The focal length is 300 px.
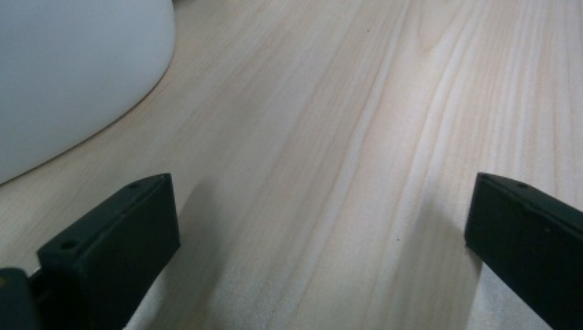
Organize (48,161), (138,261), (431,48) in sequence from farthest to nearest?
(431,48) > (48,161) > (138,261)

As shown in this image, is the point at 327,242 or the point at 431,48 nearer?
the point at 327,242

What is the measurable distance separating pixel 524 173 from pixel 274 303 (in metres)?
0.100

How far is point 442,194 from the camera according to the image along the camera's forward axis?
0.343 feet

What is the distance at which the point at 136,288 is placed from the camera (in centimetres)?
6.5

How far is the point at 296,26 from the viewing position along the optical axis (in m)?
0.144

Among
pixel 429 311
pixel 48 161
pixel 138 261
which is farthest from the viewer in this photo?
pixel 48 161

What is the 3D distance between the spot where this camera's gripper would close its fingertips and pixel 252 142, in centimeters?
2.9

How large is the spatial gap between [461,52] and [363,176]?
8.3cm

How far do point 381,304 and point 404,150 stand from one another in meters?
0.056

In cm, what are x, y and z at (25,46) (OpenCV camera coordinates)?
(-7.0, -3.1, 7.9)

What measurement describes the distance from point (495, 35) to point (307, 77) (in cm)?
9.6

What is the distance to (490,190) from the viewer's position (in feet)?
0.245

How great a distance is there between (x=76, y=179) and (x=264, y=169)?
68 mm

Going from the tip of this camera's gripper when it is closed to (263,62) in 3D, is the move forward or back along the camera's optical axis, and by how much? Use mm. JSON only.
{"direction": "forward", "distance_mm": 21}

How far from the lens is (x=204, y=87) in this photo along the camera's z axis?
126 millimetres

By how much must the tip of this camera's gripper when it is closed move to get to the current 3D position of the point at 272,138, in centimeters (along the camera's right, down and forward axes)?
(-1.7, -1.7, 0.2)

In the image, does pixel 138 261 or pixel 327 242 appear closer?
pixel 138 261

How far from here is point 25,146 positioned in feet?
0.317

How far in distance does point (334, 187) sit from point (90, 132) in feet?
0.305

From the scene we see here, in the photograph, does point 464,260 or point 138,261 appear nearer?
point 138,261

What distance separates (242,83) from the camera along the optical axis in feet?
0.418

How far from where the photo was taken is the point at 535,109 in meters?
0.122

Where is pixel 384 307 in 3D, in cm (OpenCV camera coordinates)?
(2.8, 4.2, 8.8)

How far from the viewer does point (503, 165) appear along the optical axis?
0.360 ft

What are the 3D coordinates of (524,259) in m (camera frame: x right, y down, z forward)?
(0.051, 0.021, 0.065)

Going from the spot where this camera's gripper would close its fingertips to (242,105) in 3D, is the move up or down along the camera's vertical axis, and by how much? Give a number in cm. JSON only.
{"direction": "up", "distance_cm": 3.1}
